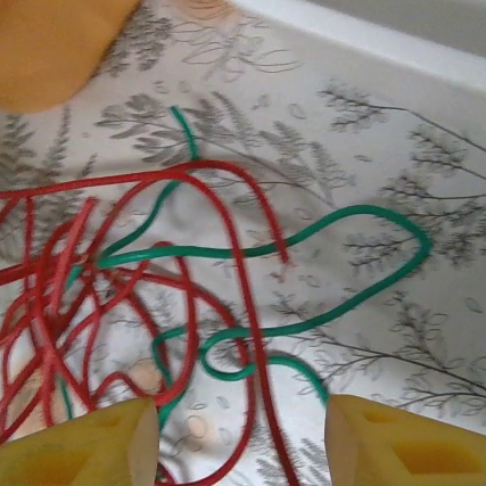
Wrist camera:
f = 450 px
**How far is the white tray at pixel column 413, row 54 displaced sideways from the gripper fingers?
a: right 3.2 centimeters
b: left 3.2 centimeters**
a

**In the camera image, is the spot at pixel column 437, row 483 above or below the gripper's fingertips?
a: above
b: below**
b

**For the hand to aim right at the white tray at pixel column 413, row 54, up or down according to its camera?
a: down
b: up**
b

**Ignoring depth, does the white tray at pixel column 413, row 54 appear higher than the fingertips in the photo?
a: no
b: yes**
b

